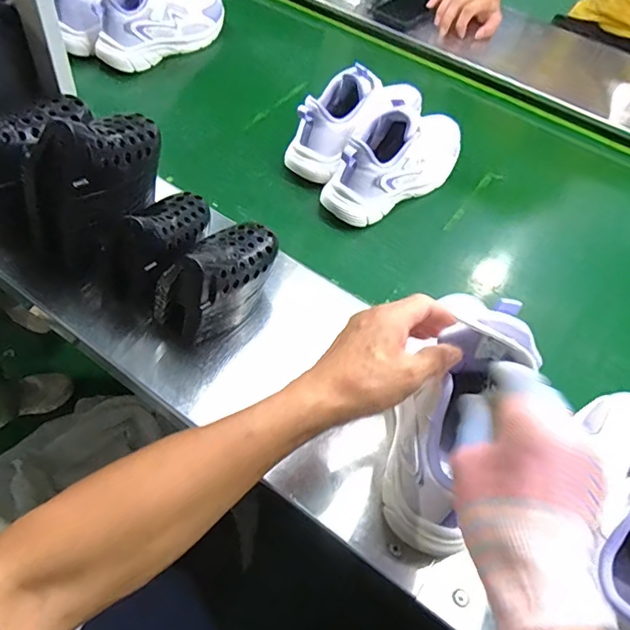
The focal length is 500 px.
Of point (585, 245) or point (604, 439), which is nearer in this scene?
point (604, 439)

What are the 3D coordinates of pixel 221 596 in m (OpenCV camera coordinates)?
(-0.121, 0.362, 0.618)

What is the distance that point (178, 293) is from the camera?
18.22 inches

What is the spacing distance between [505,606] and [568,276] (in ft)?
1.672

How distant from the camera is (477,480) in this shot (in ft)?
1.015

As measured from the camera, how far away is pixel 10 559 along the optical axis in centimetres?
26.0

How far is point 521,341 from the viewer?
415mm

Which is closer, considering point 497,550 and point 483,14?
point 497,550

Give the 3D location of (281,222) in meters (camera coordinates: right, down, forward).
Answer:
(-0.049, -0.128, 0.694)

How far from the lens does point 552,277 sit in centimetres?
68.0

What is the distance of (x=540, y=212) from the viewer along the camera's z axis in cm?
75.6

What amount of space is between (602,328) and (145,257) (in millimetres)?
542

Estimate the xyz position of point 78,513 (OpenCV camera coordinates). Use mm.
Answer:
(-142, 118, 280)

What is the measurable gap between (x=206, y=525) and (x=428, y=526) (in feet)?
0.593

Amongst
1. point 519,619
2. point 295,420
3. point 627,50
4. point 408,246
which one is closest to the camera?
point 519,619

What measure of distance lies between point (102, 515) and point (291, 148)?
21.48 inches

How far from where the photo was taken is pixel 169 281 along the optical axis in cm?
46.3

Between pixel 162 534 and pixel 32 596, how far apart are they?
78mm

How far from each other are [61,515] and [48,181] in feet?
1.011

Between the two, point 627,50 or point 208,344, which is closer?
point 208,344

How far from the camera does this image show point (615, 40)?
117.3 centimetres

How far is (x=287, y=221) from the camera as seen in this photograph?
69.4 centimetres

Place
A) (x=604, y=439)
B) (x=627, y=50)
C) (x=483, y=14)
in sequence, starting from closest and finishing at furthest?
1. (x=604, y=439)
2. (x=483, y=14)
3. (x=627, y=50)
